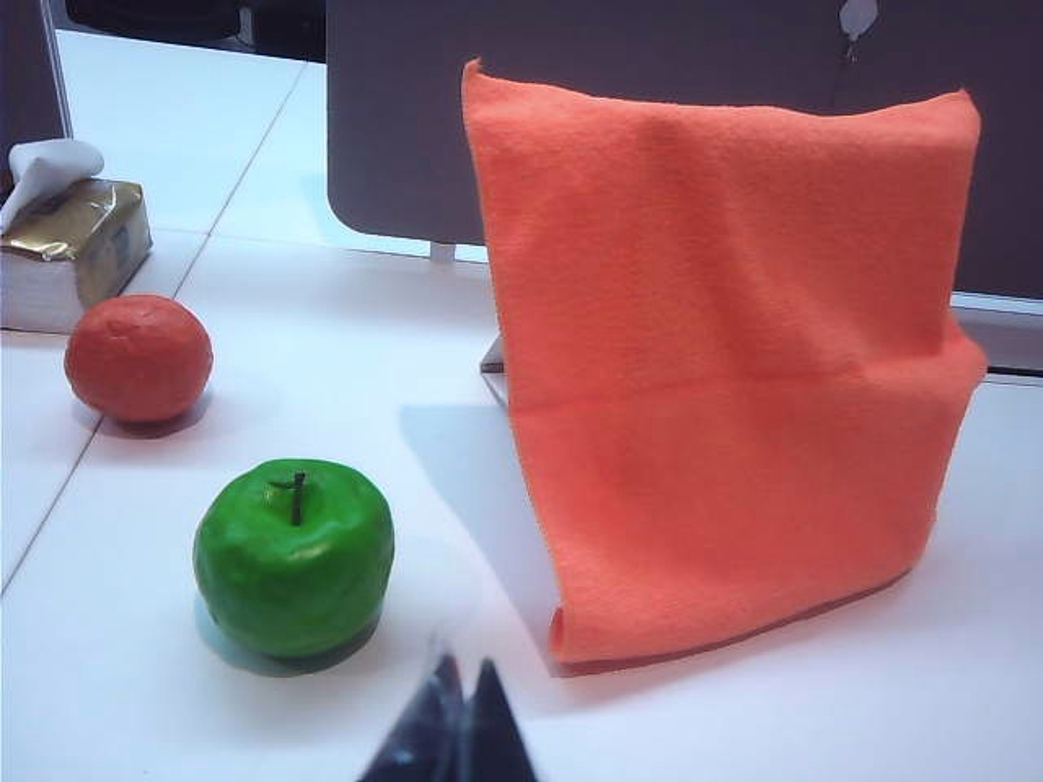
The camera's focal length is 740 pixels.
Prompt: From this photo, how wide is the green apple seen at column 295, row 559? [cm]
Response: 7.8 centimetres.

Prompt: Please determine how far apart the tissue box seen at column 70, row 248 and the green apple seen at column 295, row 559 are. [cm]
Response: 31.7 centimetres.

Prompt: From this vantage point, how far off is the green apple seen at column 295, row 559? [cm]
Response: 28.5 centimetres.

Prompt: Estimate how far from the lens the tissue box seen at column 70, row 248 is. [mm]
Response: 471 millimetres.

